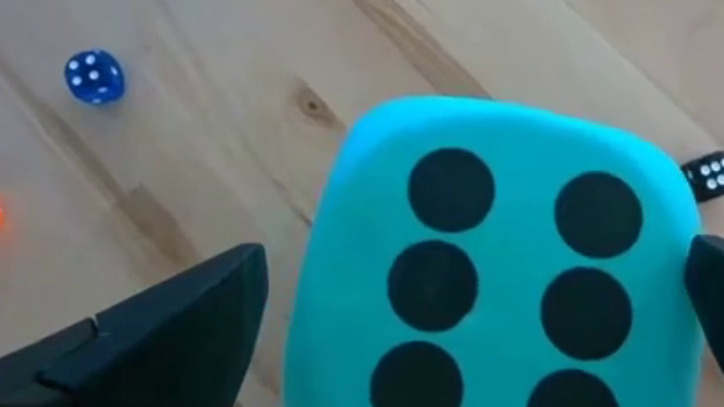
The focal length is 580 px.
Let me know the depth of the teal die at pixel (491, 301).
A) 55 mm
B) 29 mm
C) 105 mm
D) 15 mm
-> C
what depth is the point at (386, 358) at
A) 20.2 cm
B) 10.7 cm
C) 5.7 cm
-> B
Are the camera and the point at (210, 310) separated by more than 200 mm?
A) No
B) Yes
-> A
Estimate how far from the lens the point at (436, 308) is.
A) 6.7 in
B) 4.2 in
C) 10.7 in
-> B
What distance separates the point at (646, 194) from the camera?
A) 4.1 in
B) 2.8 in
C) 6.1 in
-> A
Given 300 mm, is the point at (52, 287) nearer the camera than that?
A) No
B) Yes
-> B
